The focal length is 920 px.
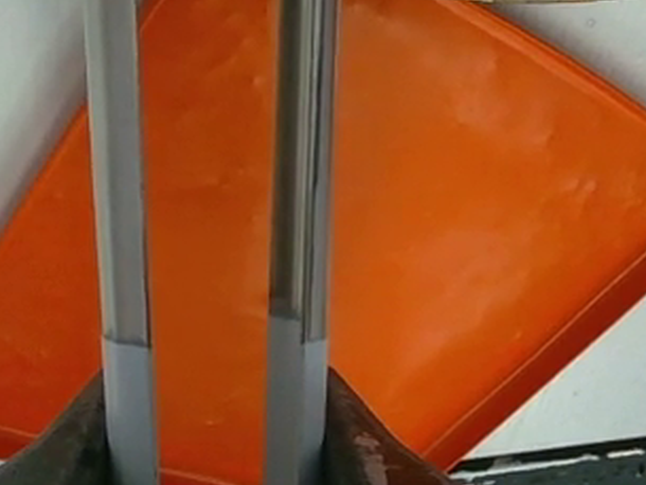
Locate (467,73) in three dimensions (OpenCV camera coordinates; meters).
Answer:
(0.035, -0.042, 0.231)

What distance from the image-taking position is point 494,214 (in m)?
0.268

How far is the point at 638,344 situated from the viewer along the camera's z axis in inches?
13.31

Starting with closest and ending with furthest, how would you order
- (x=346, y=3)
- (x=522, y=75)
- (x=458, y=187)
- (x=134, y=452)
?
1. (x=134, y=452)
2. (x=346, y=3)
3. (x=522, y=75)
4. (x=458, y=187)

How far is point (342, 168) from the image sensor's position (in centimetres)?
24.0

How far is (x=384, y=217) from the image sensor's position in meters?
0.257

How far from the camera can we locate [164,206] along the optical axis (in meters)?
0.234

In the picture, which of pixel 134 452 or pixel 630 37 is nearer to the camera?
pixel 134 452

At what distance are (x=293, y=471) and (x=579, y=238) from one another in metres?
0.199

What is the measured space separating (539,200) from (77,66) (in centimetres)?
13.7

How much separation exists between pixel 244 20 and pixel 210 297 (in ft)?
0.282

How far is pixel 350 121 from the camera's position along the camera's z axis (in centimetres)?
23.1

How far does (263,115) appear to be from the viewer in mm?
222

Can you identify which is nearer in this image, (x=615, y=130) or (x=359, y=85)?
(x=359, y=85)

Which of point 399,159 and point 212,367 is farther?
point 212,367

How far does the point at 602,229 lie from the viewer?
286mm

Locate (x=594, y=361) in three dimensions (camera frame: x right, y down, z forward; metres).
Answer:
(0.096, 0.043, 0.338)

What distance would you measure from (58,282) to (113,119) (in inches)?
5.79

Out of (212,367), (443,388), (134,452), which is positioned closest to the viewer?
(134,452)

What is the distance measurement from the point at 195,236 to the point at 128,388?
0.453 ft

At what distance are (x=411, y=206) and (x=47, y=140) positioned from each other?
0.101 meters

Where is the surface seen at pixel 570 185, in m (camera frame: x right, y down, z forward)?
(0.069, -0.016, 0.268)

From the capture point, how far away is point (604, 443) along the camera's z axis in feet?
1.245
